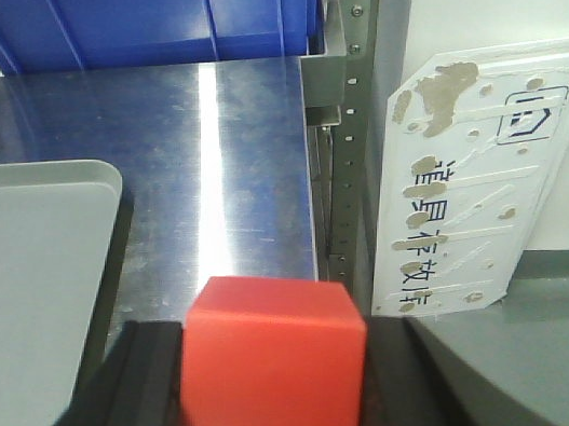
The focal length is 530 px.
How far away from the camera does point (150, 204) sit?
393 millimetres

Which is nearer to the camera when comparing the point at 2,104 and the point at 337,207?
the point at 2,104

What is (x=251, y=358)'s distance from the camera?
0.093 metres

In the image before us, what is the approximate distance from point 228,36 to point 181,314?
0.279 m

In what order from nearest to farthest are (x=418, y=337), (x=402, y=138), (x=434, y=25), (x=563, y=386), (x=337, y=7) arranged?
(x=418, y=337) < (x=337, y=7) < (x=434, y=25) < (x=402, y=138) < (x=563, y=386)

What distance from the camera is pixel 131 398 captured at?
86 millimetres

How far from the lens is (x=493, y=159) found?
0.885 m

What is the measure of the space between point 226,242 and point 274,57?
21.9 cm

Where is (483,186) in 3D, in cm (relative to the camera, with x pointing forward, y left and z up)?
(92.6, -34.0, 4.6)

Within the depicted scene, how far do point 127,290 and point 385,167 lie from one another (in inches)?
23.59

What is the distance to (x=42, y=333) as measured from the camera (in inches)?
12.88

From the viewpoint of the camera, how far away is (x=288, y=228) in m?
0.371

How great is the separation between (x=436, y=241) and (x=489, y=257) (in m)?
0.138

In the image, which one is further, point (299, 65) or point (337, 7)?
point (337, 7)

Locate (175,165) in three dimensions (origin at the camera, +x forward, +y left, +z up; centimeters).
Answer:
(41.9, 8.6, 3.8)

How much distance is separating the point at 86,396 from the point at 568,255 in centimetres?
124.9

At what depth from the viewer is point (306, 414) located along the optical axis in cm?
9.5

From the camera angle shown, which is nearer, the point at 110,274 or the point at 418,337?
the point at 418,337

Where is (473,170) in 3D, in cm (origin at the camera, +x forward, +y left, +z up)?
(89.8, -31.3, 7.0)

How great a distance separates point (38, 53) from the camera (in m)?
0.509

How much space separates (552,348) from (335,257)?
544 millimetres

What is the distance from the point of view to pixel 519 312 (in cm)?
120.4

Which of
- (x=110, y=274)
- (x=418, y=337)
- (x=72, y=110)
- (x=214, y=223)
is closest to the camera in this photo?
(x=418, y=337)
